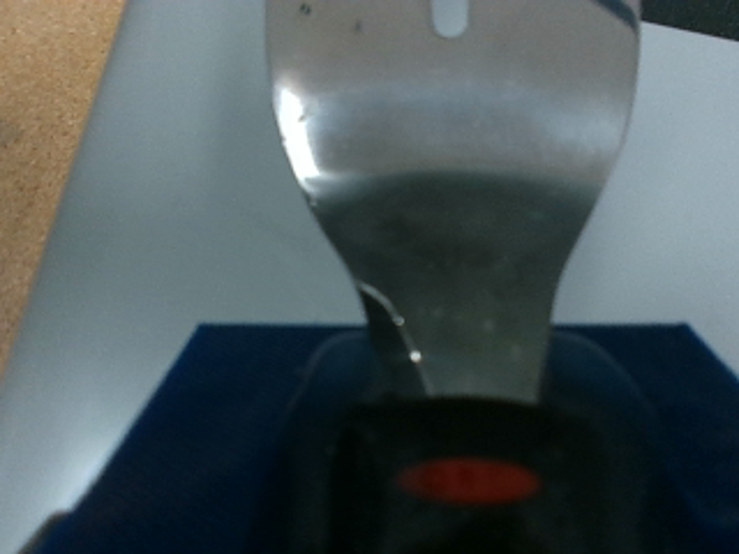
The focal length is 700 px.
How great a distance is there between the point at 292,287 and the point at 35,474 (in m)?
0.059

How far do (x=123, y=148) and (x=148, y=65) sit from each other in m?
0.021

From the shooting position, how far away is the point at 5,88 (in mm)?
421

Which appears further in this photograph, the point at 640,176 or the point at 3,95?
the point at 3,95

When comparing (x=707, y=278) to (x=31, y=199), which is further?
(x=31, y=199)

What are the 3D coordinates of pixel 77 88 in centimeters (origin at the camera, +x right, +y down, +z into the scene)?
(-18.2, -11.2, 42.6)

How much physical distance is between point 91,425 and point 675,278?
0.408 ft

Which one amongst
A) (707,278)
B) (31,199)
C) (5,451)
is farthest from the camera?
(31,199)

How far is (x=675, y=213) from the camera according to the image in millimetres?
160

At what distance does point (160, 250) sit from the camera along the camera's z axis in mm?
146

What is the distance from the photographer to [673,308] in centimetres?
15.3

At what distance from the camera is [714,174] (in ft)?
0.538

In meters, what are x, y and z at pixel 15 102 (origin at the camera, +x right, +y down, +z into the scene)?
(-0.216, -0.102, 0.419)

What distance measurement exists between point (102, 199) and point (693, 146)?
5.22 inches

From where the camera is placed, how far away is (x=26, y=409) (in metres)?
0.137

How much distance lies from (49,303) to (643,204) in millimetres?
128

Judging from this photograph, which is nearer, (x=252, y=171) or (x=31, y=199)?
(x=252, y=171)

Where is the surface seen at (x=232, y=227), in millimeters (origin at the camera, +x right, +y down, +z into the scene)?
(-32, -10, 149)

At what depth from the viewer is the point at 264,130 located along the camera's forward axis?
0.512 feet

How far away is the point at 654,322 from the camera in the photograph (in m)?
0.152

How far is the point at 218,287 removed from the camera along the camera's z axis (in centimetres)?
14.5

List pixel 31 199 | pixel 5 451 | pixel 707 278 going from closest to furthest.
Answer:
pixel 5 451
pixel 707 278
pixel 31 199

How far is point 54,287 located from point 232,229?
0.121 feet
